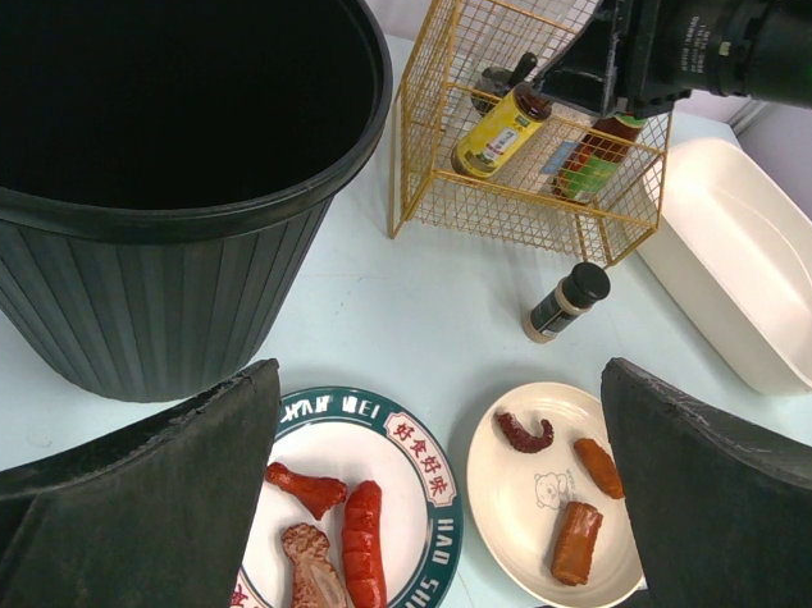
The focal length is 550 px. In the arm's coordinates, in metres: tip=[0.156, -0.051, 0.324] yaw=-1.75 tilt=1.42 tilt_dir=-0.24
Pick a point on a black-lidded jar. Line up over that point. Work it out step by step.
Black-lidded jar: at (583, 288)
Where the gripper would land: (289, 533)
Gap right in the image: about 0.229 m
Gap up in the image: about 0.214 m
Image right, in the arm's axes = (cos(yaw), sin(yaw)) = (cos(-1.75), sin(-1.75)) = (-0.178, -0.984)
Image up, in the arm's axes = (-sin(yaw), cos(yaw)) = (0.984, -0.178)
Move = gap right * image right + gap up * image up = 0.229 * (-0.178, -0.984) + 0.214 * (0.984, -0.178) = (0.170, -0.263) m
New position = tip + move = (0.156, -0.051) + (0.170, -0.263) = (0.326, -0.314) m
Distance to move = sqrt(0.170^2 + (-0.263)^2) = 0.313 m
Lined up already (within 0.02 m)? 0.313 >= 0.02, so no
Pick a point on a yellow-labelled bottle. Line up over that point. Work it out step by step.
Yellow-labelled bottle: at (519, 114)
Where the gripper would land: (289, 533)
Gap right in the image: about 0.121 m
Gap up in the image: about 0.306 m
Image right, in the arm's axes = (cos(yaw), sin(yaw)) = (cos(-1.75), sin(-1.75)) = (-0.178, -0.984)
Image up, in the arm's axes = (-sin(yaw), cos(yaw)) = (0.984, -0.178)
Move = gap right * image right + gap up * image up = 0.121 * (-0.178, -0.984) + 0.306 * (0.984, -0.178) = (0.280, -0.174) m
New position = tip + move = (0.156, -0.051) + (0.280, -0.174) = (0.436, -0.225) m
Distance to move = sqrt(0.280^2 + (-0.174)^2) = 0.330 m
Lined up already (within 0.02 m)? 0.330 >= 0.02, so no
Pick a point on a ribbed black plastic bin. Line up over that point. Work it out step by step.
Ribbed black plastic bin: at (141, 128)
Where the gripper would land: (289, 533)
Gap right in the image: about -0.155 m
Gap up in the image: about 0.254 m
Image right, in the arm's axes = (cos(yaw), sin(yaw)) = (cos(-1.75), sin(-1.75)) = (-0.178, -0.984)
Image up, in the arm's axes = (-sin(yaw), cos(yaw)) = (0.984, -0.178)
Move = gap right * image right + gap up * image up = -0.155 * (-0.178, -0.984) + 0.254 * (0.984, -0.178) = (0.278, 0.107) m
New position = tip + move = (0.156, -0.051) + (0.278, 0.107) = (0.434, 0.056) m
Distance to move = sqrt(0.278^2 + 0.107^2) = 0.298 m
Lined up already (within 0.02 m)? 0.298 >= 0.02, so no
